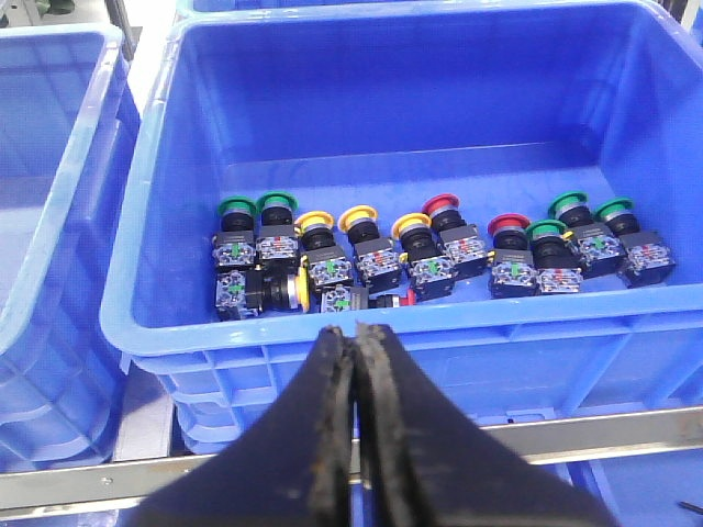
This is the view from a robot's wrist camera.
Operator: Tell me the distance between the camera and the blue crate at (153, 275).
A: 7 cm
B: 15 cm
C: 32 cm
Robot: C: 32 cm
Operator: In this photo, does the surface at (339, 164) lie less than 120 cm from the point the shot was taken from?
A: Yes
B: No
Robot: A: Yes
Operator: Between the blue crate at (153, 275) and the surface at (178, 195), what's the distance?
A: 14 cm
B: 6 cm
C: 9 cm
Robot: C: 9 cm
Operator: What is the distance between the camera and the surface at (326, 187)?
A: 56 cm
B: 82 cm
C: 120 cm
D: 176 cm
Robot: A: 56 cm
